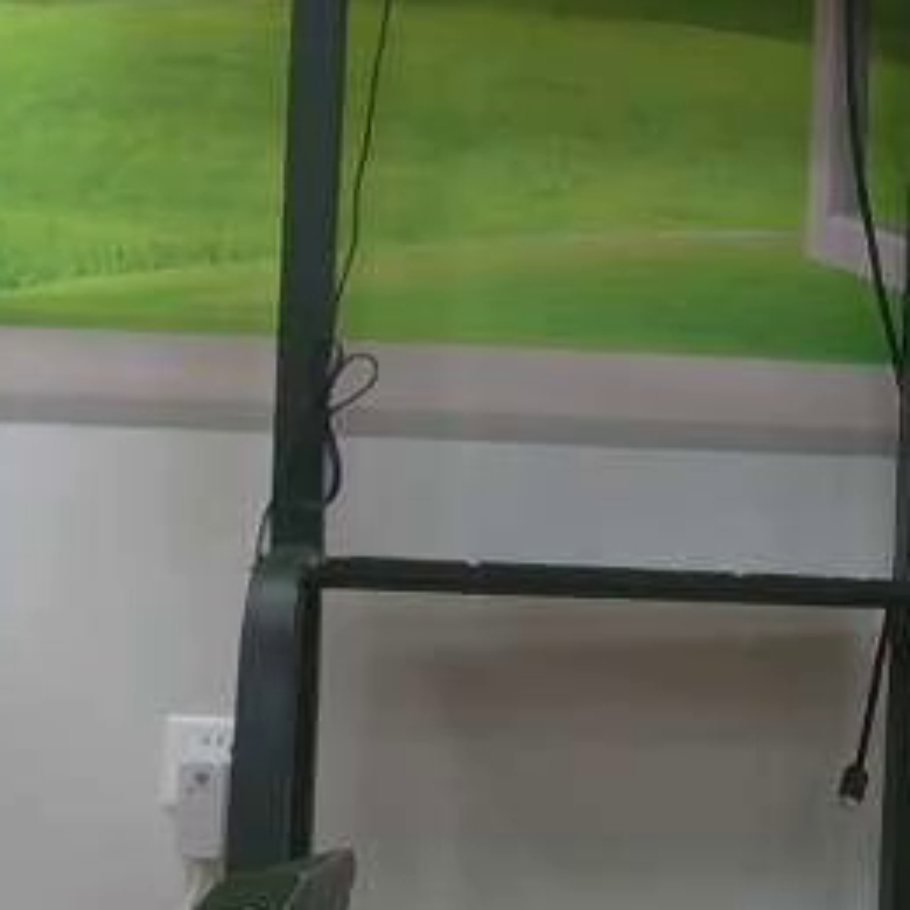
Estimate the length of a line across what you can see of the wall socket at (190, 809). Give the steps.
True size ≈ 12.2 cm
Edges: (186, 859), (200, 719)
Size in the image = √((200 − 186)² + (859 − 719)²) = 141 px
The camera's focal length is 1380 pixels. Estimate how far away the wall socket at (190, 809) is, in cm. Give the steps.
Depth = focal length × true size / size in the image = 1380 × 12.2 / 141 = 119.4 cm
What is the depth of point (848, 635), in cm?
125.9
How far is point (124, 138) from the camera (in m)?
1.206
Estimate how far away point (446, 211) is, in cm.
122.4
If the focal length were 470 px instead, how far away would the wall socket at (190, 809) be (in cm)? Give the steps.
Depth = focal length × true size / size in the image = 470 × 12.2 / 141 = 40.7 cm
